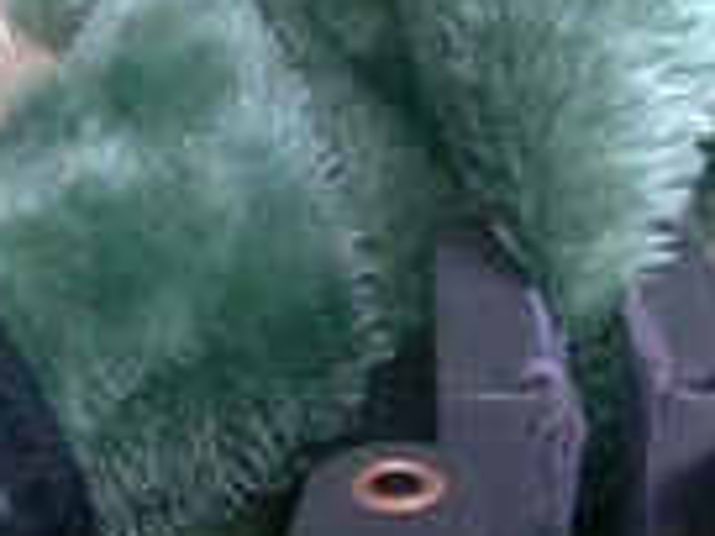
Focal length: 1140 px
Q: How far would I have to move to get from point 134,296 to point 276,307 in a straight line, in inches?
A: approx. 0.5 inches
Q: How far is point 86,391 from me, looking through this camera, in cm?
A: approx. 9.6 centimeters
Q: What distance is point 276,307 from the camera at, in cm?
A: approx. 9.9 centimeters
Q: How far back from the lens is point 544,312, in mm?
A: approx. 89 millimeters
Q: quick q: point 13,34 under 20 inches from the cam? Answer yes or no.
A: yes
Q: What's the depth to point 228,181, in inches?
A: approx. 3.9 inches
